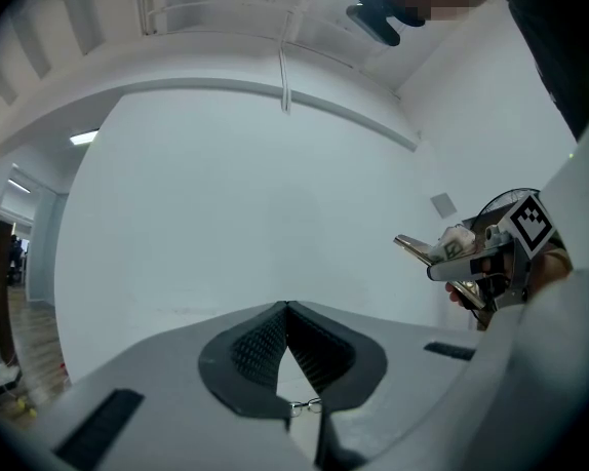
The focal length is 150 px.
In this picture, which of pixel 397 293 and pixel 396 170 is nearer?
pixel 397 293

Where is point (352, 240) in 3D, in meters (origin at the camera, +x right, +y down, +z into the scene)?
(0.253, 0.024, 0.661)

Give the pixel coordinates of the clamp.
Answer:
(424, 250)

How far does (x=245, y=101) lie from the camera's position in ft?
2.08

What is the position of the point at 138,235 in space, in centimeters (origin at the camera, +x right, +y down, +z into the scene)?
(-53.6, 0.8, 38.7)

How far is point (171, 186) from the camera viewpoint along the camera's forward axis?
0.46 m

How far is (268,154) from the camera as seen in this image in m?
0.61

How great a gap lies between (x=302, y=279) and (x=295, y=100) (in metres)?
0.98

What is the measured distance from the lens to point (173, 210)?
1.467 feet

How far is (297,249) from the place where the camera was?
569mm

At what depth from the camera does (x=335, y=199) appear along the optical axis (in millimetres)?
675

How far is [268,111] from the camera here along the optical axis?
665mm

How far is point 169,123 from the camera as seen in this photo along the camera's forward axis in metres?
0.48

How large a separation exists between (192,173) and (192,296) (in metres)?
0.44

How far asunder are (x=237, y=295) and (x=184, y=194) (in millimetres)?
403

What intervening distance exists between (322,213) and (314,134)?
45.1cm

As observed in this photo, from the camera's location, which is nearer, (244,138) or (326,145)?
(244,138)

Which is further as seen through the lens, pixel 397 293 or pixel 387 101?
pixel 387 101
